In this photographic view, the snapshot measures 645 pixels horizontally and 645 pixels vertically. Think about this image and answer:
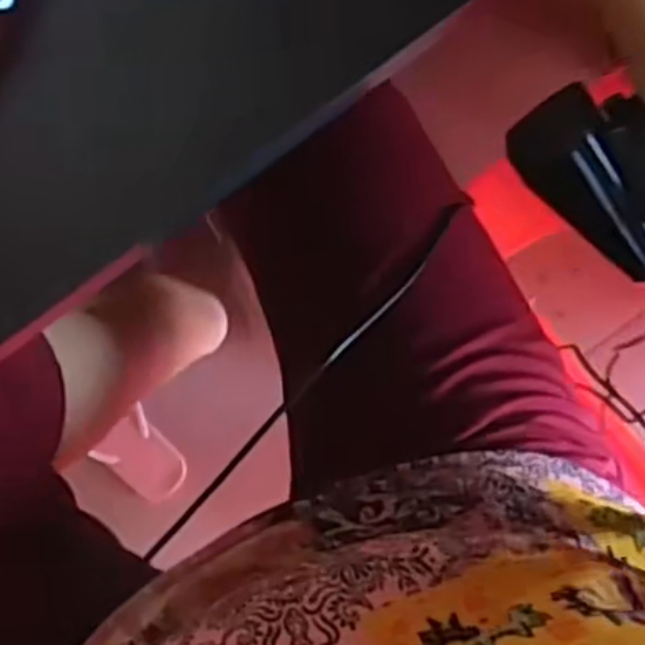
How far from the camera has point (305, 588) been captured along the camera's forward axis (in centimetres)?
29.6

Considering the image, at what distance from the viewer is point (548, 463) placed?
0.46 m

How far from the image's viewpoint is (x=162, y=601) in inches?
14.80

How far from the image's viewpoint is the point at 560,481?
0.45 metres

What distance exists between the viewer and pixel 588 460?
0.47m

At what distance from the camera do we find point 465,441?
18.07 inches

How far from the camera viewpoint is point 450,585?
0.951 feet

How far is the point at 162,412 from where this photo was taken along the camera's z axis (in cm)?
101.6

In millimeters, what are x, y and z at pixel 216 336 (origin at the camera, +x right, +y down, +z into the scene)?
(-90, 13, 751)

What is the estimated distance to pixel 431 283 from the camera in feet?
1.75
